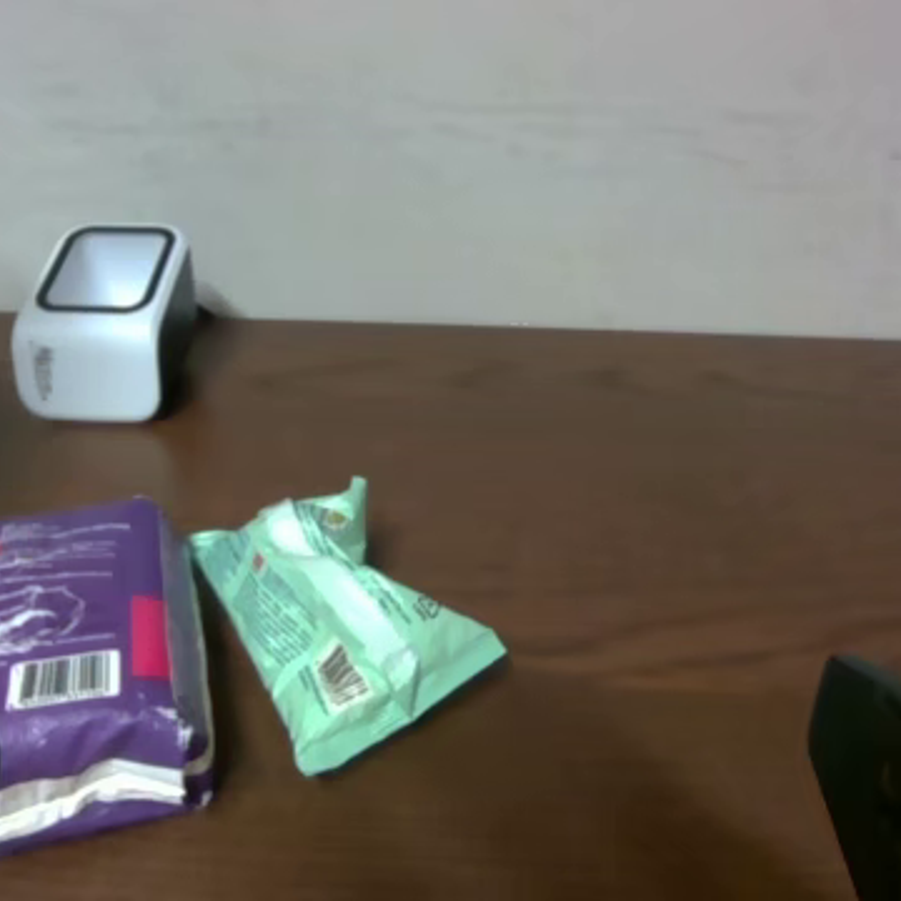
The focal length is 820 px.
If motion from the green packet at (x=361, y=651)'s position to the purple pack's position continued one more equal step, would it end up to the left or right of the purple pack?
left

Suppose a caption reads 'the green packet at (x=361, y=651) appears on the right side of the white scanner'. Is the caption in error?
no

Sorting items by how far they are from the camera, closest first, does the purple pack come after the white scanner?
no

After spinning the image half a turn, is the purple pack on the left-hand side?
no

